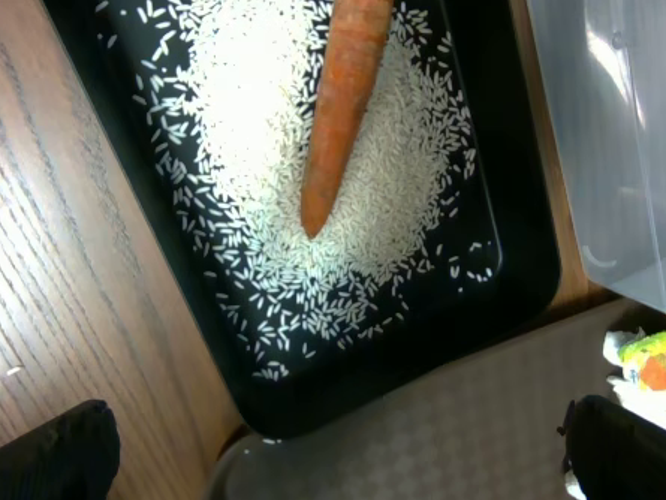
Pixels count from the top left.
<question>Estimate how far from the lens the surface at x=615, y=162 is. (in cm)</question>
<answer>25.7</answer>
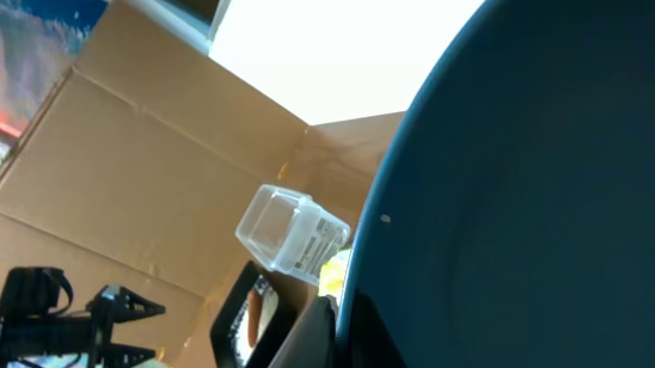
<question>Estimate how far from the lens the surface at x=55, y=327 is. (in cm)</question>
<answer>56.1</answer>
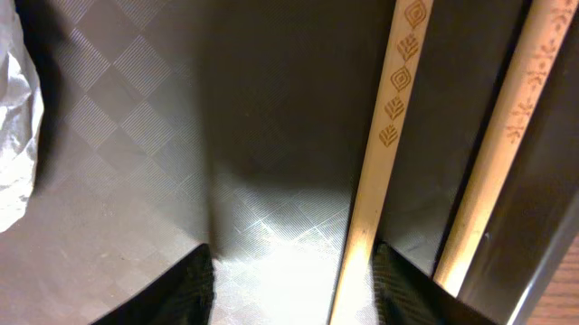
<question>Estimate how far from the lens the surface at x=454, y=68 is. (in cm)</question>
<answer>7.7</answer>
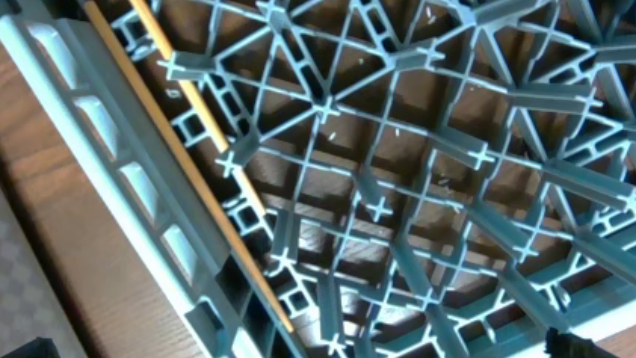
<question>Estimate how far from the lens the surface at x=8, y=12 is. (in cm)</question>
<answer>21.6</answer>
